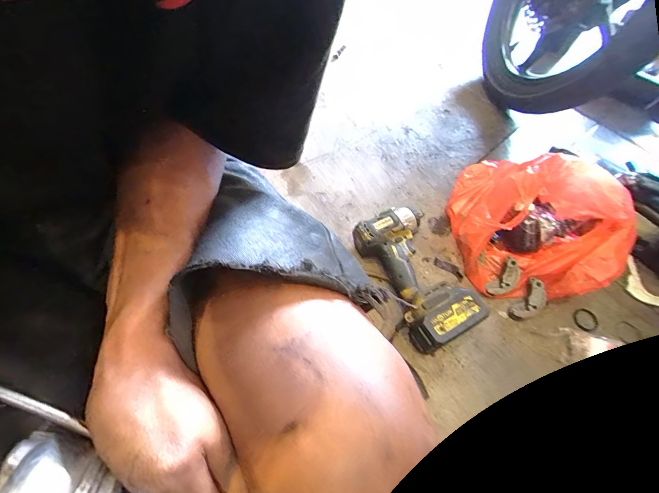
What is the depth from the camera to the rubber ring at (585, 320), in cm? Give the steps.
Opposite edges: (573, 320), (598, 320)
Actual span across the line of sight: about 4.7 cm
Span in the image = 598 - 573 = 25 px
Focal length: about 330 px
Depth = focal length * actual span / span in the image = 330 * 4.7 / 25 = 62.0 cm
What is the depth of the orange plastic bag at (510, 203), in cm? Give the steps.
Opposite edges: (447, 216), (637, 217)
Actual span across the line of sight: about 36.5 cm
Span in the image = sqrt((637 - 447)^2 + (217 - 216)^2) = 190 px
Depth = focal length * actual span / span in the image = 330 * 36.5 / 190 = 63.4 cm
